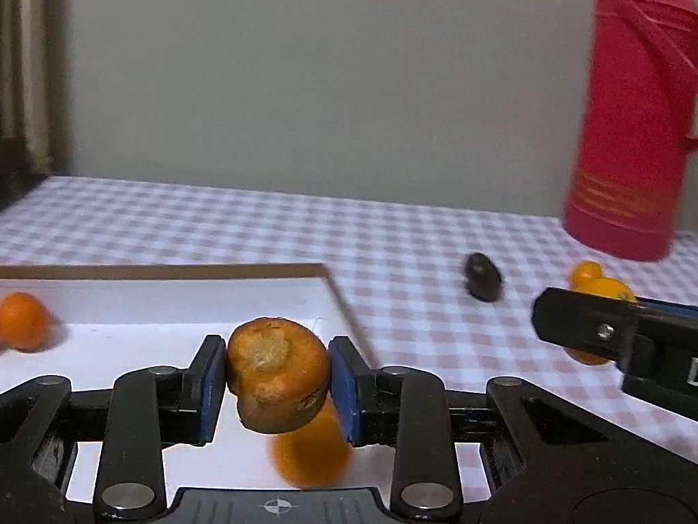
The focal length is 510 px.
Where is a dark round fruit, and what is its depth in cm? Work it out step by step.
Position in the image: (482, 277)
Opposite edges: (483, 253), (483, 302)
Apparent span = 302 − 253 = 49 px
Real span ≈ 3.9 cm
Depth = focal length × real span / apparent span = 510 × 3.9 / 49 = 40.6 cm
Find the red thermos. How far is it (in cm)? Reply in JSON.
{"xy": [643, 102], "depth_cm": 41.7}
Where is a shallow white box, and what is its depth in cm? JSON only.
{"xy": [114, 273], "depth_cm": 32.5}
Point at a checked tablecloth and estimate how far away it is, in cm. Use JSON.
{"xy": [415, 246], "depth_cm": 49.2}
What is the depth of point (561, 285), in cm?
41.4
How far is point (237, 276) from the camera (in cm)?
33.4
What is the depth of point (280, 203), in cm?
58.4
